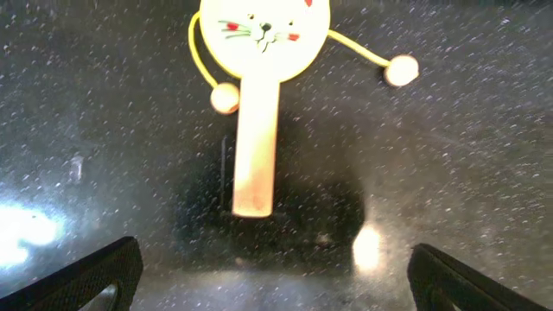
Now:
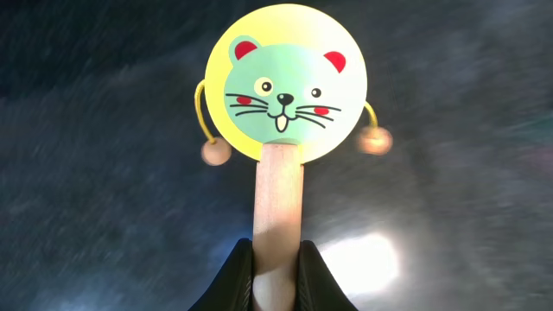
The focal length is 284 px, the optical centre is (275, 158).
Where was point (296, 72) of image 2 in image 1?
moved
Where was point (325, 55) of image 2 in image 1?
moved
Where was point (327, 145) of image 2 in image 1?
moved
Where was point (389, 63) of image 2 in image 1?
out of view
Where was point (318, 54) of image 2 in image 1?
moved
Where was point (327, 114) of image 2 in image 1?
moved
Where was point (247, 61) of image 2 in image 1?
moved
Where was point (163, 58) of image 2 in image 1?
out of view
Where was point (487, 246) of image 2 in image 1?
out of view
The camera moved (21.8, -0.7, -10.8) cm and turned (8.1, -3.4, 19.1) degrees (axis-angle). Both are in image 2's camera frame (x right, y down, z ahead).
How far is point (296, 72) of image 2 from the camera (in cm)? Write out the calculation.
Match in image 1: it moved, so can't triangulate
Depth ≈ 8.6 cm
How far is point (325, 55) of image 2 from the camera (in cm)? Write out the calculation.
Match in image 1: it moved, so can't triangulate
Depth ≈ 8.7 cm
